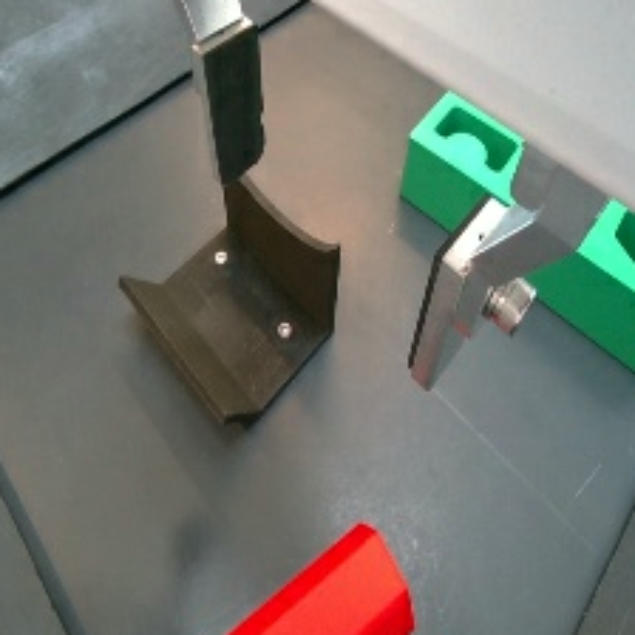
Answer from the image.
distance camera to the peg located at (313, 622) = 21.3 cm.
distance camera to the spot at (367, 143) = 44.5 cm.
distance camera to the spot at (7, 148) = 39.2 cm.
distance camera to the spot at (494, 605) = 26.1 cm.
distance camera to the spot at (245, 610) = 25.4 cm.
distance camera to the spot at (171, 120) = 45.2 cm.
